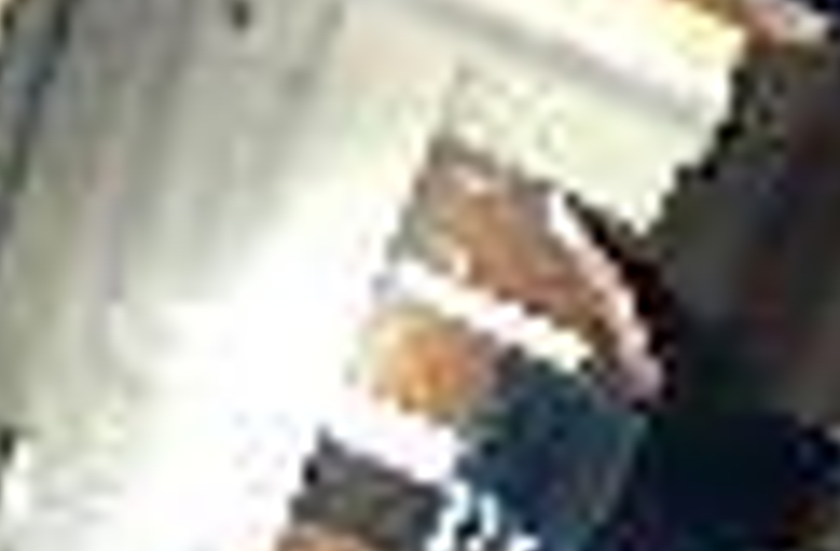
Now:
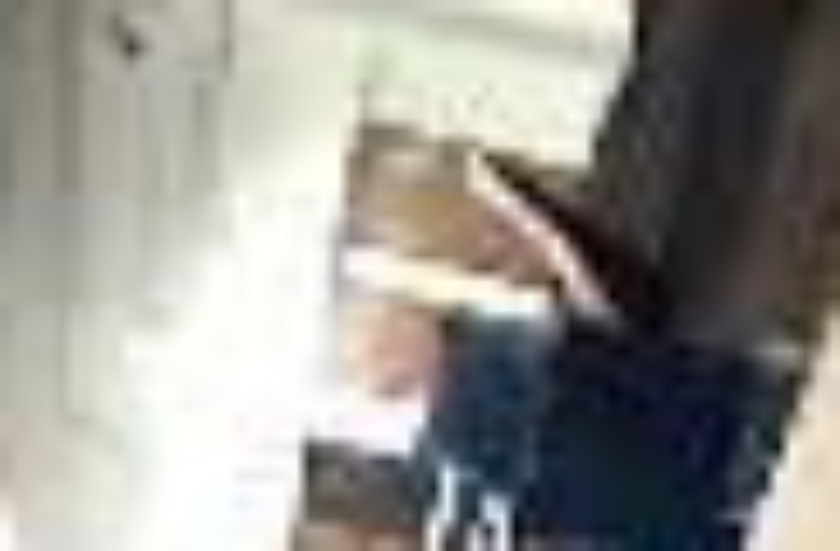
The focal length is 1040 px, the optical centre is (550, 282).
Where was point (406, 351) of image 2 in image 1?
[429, 370]
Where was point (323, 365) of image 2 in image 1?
[349, 367]
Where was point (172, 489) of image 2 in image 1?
[176, 457]
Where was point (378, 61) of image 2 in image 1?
[468, 84]
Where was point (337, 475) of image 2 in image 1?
[339, 476]
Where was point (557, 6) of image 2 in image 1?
[656, 65]
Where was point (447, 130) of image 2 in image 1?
[525, 165]
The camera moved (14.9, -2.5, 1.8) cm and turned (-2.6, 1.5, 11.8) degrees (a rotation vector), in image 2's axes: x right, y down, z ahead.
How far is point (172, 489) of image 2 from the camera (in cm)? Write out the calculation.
Match in image 1: (176, 457)
Lens distortion: too large to triangulate
Estimated depth ≈ 642.3 cm
